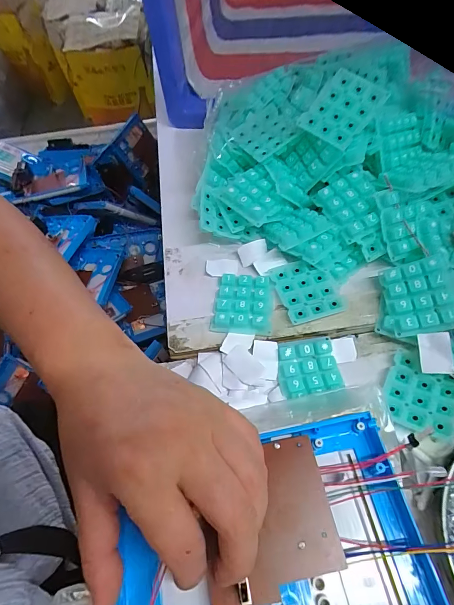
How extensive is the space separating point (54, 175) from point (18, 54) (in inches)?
50.28

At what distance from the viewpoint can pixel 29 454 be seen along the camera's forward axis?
293mm

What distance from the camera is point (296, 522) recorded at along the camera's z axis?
18.9 centimetres

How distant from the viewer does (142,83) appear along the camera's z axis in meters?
1.237

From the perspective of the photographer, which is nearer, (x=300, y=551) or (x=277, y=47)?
(x=300, y=551)

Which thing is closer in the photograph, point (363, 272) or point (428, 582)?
point (428, 582)

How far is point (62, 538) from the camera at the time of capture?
9.94 inches

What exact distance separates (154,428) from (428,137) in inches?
13.74

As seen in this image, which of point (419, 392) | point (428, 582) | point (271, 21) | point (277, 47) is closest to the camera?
point (428, 582)

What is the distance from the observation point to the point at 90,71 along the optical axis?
1.176m

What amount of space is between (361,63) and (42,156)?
0.778 m

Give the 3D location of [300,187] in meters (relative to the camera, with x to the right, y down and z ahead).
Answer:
(0.068, -0.107, 0.314)

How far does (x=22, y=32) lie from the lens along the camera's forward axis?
1.450m

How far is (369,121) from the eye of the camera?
0.287 metres

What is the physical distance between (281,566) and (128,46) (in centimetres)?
138.3

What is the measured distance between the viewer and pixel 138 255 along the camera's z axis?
750mm

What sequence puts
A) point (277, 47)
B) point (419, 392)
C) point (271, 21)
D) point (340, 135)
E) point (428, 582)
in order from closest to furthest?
point (428, 582)
point (419, 392)
point (340, 135)
point (277, 47)
point (271, 21)

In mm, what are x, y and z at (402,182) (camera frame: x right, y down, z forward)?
(146, -101, 282)

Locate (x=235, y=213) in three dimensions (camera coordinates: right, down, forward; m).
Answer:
(0.008, -0.082, 0.312)

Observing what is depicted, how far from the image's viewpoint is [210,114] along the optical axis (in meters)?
0.359

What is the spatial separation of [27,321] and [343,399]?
21.2 cm

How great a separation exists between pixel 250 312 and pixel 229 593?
0.585 feet

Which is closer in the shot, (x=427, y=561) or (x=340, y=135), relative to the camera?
(x=427, y=561)
